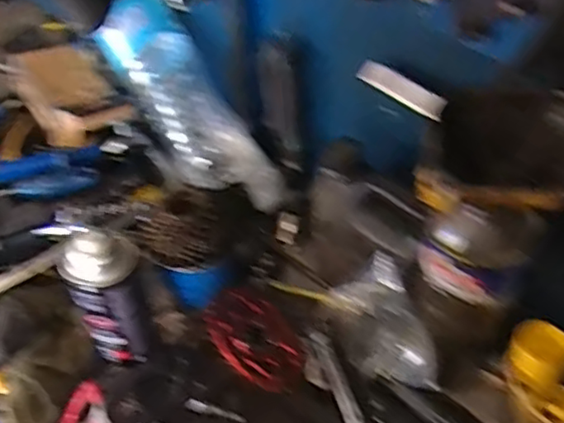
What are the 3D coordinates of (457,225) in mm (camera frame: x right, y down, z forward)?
(129, 11, 481)

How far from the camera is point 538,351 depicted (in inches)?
21.05

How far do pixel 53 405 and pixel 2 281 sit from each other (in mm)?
141

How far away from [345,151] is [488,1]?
18.3 centimetres

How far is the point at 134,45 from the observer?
2.401ft

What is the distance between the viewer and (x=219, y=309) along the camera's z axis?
637mm

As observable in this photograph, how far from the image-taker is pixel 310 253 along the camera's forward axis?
29.39 inches

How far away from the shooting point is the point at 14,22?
1043 mm

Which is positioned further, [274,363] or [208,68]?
[208,68]

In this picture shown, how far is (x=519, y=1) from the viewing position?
0.421m

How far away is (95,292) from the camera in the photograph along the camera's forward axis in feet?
1.809

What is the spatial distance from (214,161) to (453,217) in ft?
1.100

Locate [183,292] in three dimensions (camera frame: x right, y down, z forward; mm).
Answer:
(-105, 86, 669)

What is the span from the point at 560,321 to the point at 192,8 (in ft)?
1.600

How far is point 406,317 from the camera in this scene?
568 mm

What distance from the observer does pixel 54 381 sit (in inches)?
23.06

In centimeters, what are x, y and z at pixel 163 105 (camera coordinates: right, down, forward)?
(-13.5, -12.0, 72.2)

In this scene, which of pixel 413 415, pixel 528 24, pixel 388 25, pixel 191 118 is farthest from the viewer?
pixel 191 118

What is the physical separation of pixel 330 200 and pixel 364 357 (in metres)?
0.155

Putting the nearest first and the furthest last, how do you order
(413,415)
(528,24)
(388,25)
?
(528,24)
(388,25)
(413,415)

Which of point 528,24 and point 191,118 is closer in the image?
point 528,24

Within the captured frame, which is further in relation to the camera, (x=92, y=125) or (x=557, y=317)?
(x=92, y=125)

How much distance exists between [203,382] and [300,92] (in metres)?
0.300
